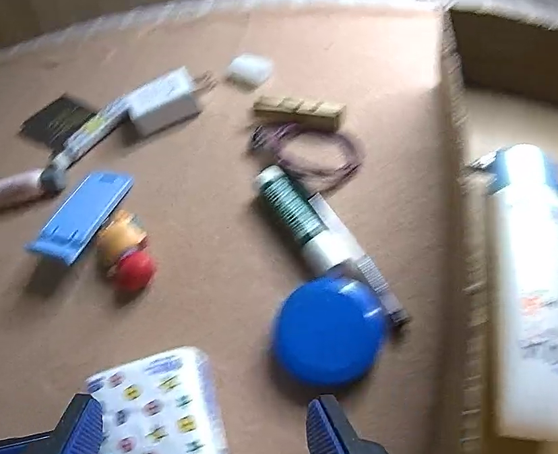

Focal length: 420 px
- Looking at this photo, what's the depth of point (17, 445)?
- 5.2 in
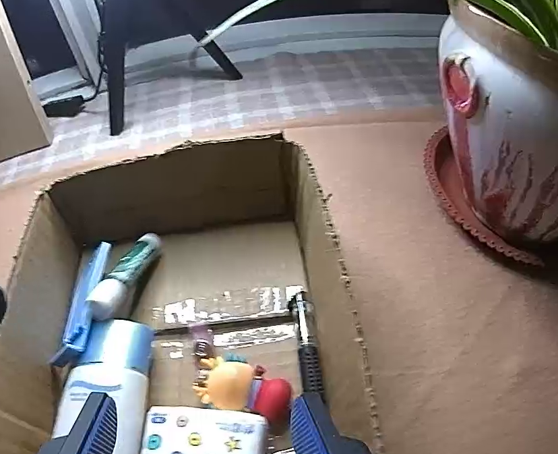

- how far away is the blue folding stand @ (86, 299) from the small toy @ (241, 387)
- 4.0 in
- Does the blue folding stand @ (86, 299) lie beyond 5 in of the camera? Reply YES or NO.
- YES
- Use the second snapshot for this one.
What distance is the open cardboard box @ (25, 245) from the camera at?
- 8.2 in
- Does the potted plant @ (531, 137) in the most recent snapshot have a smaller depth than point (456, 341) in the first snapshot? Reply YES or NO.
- NO
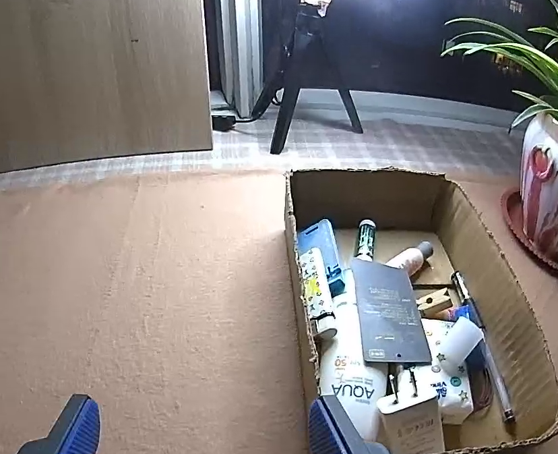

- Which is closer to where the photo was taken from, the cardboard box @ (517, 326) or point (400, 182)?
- The cardboard box @ (517, 326)
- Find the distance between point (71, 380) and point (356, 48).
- 23.7 in
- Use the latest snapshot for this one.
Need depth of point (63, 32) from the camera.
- 16.6 in
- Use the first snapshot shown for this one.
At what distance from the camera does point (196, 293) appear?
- 8.3 in
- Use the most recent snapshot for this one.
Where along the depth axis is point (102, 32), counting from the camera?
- 17.0 in
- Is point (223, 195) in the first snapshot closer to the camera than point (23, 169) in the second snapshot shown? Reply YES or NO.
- YES
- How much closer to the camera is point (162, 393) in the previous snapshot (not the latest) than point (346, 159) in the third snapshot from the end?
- 1.5 in
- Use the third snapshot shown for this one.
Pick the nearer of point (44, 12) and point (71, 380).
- Point (71, 380)
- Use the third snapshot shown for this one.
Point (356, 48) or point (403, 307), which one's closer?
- Point (403, 307)
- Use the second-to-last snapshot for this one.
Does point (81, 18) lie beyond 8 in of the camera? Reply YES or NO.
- YES
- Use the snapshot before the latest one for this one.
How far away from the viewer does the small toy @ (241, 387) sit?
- 7.5 in
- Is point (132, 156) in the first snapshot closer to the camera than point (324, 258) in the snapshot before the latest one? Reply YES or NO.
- NO
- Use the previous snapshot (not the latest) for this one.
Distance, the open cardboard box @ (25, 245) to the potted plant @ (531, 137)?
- 11.1 in
